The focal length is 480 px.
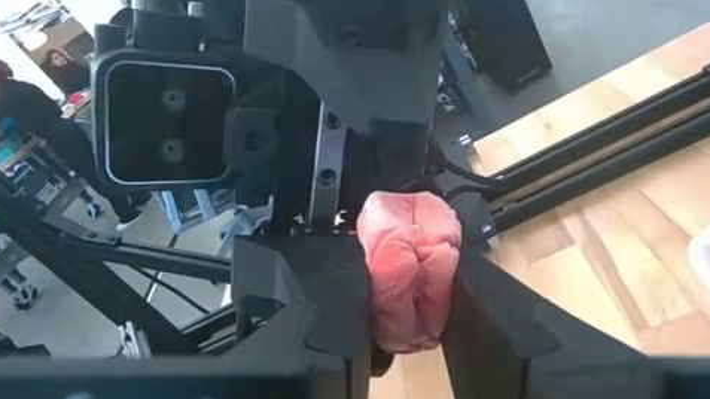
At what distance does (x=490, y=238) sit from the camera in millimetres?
496

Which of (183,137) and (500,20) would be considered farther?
(500,20)

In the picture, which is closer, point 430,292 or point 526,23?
point 430,292

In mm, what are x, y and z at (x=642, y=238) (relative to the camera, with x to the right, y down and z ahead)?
(245, 34, 405)

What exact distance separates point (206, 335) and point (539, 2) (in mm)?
3097

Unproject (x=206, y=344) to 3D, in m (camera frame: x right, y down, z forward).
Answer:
(-0.188, 0.183, 0.619)

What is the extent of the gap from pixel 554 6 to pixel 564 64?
2.594 ft

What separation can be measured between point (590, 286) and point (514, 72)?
2.120 meters

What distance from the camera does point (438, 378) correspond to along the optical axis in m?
0.414

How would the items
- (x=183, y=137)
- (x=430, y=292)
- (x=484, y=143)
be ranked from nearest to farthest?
1. (x=430, y=292)
2. (x=183, y=137)
3. (x=484, y=143)

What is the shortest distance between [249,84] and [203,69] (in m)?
0.016

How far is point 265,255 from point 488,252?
0.371 meters

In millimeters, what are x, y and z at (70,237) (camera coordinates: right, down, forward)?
(-293, 39, 501)

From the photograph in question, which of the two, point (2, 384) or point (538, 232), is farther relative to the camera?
point (538, 232)

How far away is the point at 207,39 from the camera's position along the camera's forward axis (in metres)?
0.171

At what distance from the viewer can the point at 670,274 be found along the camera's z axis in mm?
367

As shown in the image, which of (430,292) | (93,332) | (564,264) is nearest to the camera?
(430,292)

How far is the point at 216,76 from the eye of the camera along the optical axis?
0.165 metres

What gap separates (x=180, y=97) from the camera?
0.535ft

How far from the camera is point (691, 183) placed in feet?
1.369

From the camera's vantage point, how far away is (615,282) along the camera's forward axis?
15.28 inches

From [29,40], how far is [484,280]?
465.5cm

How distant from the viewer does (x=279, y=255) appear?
158 mm
